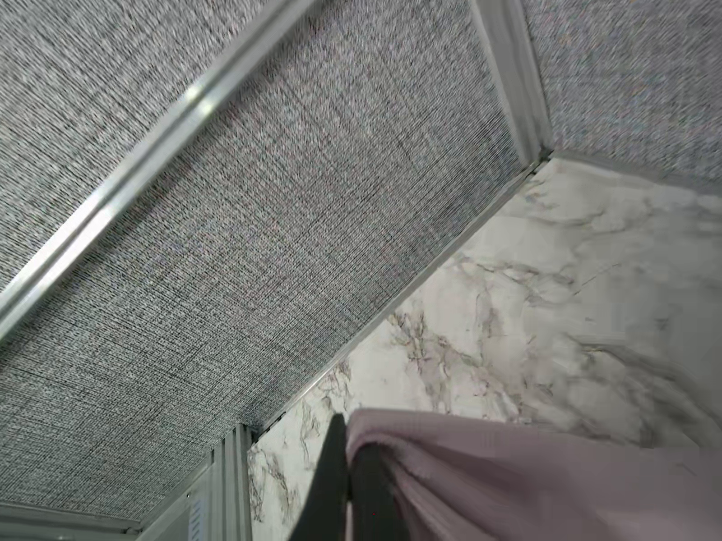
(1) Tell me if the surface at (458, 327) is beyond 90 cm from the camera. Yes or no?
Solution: No.
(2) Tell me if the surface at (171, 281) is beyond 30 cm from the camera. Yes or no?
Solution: Yes.
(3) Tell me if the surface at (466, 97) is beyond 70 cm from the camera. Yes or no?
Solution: No.
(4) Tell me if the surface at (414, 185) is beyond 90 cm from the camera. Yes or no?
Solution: No.
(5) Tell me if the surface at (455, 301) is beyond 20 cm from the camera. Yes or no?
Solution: Yes.
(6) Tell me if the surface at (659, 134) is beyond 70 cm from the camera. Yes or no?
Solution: No.
